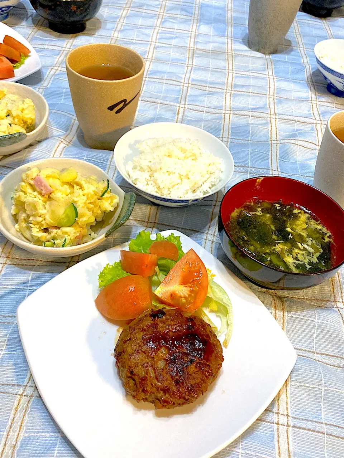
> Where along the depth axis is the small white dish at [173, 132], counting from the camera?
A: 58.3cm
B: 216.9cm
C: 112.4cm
A
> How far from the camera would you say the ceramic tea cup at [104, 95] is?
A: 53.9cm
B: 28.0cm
A
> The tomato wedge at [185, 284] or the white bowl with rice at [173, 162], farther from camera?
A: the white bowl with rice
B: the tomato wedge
A
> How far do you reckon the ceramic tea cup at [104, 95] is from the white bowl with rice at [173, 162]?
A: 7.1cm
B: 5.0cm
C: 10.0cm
C
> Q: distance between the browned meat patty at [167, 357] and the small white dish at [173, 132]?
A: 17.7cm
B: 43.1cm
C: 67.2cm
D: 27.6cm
D
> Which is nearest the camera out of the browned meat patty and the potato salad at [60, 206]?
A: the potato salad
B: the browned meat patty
B
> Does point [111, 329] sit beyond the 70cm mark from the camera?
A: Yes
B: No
B
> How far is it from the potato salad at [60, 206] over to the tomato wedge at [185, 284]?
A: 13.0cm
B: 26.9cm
A
